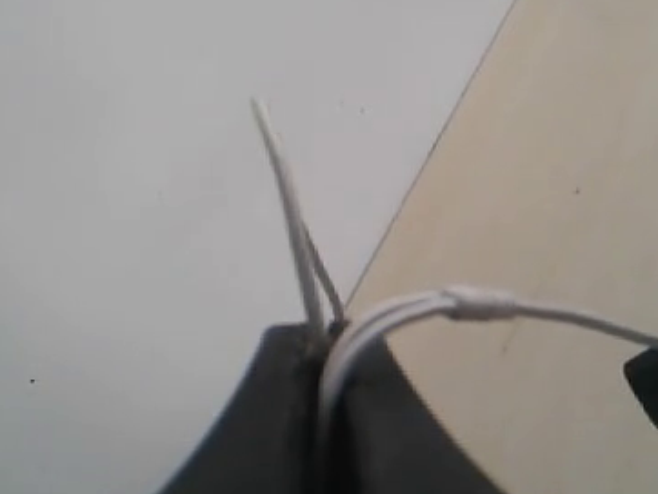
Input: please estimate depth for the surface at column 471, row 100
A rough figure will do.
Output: In this image, the depth of the surface at column 471, row 100 is roughly 683 mm.
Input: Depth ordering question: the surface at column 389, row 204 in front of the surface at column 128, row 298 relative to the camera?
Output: Nope.
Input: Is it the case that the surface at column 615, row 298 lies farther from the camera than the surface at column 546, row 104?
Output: Nope.
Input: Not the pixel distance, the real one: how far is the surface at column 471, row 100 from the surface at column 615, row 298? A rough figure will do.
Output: The distance from the surface at column 471, row 100 to the surface at column 615, row 298 is 242 mm.
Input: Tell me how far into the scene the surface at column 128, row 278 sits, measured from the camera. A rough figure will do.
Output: The surface at column 128, row 278 sits 471 mm from the camera.
